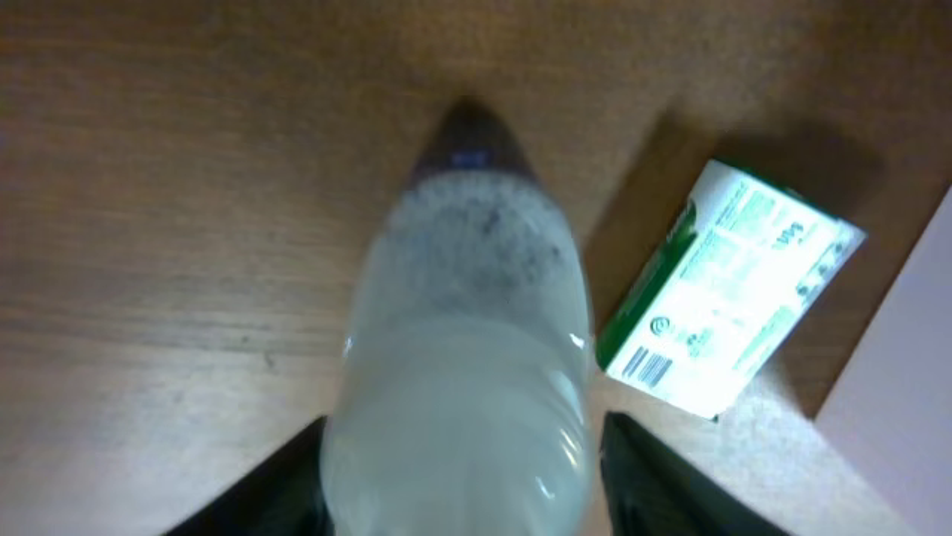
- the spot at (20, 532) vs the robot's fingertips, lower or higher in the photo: lower
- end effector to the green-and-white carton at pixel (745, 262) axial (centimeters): 7.8
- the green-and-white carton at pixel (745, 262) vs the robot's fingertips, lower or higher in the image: higher
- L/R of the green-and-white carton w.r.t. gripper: right
